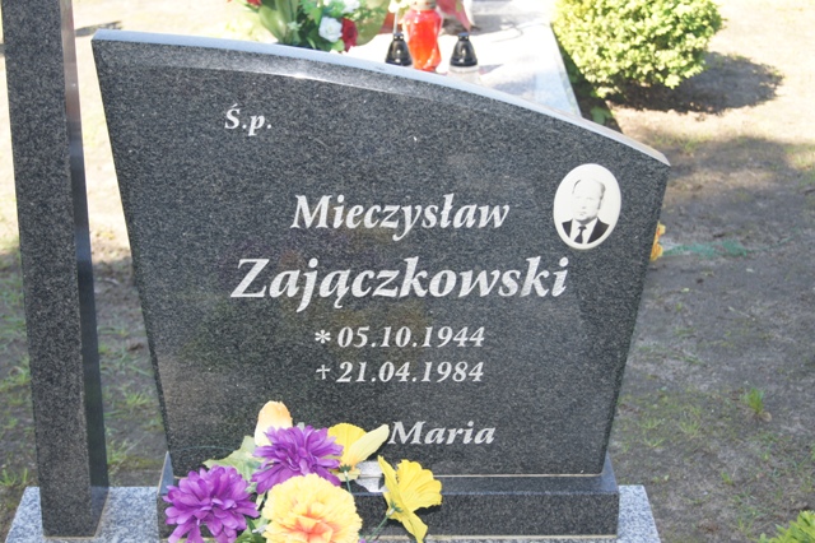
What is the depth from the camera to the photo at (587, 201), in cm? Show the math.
Edge pixels: (587, 163), (587, 249)
Physical size across the line of sight: about 11.7 cm
Size in pixels = 249 - 163 = 86 px
Focal length: about 1520 px
Depth = focal length * physical size / size in pixels = 1520 * 11.7 / 86 = 206.8 cm
